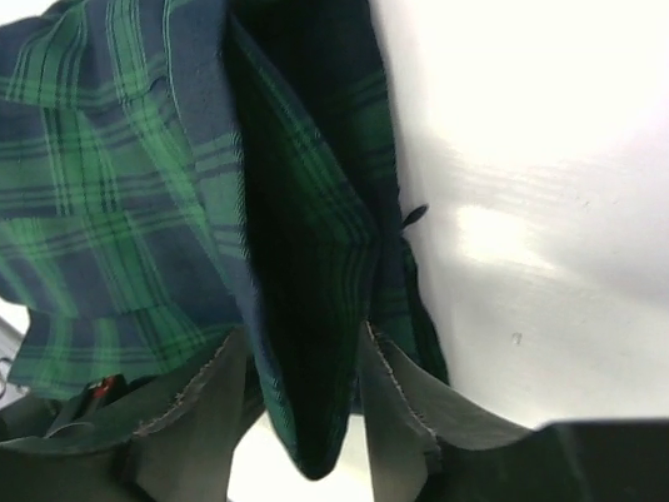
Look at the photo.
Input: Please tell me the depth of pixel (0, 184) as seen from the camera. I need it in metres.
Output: The image puts pixel (0, 184) at a depth of 0.260m.
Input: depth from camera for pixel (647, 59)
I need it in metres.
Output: The camera depth at pixel (647, 59) is 0.133m.
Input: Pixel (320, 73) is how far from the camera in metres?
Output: Measured from the camera, pixel (320, 73) is 0.181m away.
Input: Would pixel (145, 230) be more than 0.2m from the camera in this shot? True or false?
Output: true
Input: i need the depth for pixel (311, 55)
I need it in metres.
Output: By my estimate, pixel (311, 55) is 0.179m from the camera.
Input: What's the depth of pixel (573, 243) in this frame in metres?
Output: From the viewpoint of this photo, pixel (573, 243) is 0.161m away.
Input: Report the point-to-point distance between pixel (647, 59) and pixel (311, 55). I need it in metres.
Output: The distance separating pixel (647, 59) and pixel (311, 55) is roughly 0.103m.
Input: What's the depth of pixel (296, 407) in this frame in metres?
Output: The z-distance from the camera to pixel (296, 407) is 0.182m.
